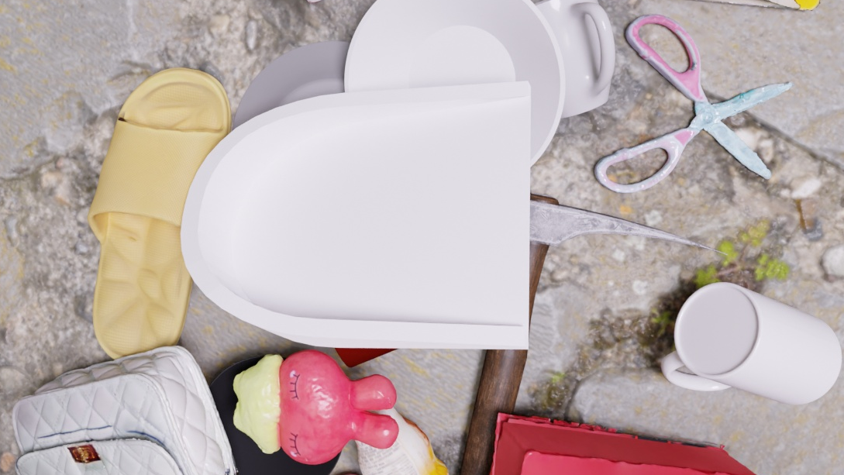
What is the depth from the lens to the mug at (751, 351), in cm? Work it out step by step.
Edges: (674, 324), (836, 380)
Actual span parallel to the image plane ≈ 13.5 cm
Span in pixels = sqrt((836 - 674)^2 + (380 - 324)^2) = 171 px
Focal length ≈ 710 px
Depth = focal length * actual span / span in pixels = 710 * 13.5 / 171 = 56.1 cm
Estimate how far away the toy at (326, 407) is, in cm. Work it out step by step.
Edges: (233, 421), (396, 423)
Actual span parallel to the image plane ≈ 12.8 cm
Span in pixels = sqrt((396 - 233)^2 + (423 - 421)^2) = 163 px
Depth = focal length * actual span / span in pixels = 710 * 12.8 / 163 = 55.8 cm
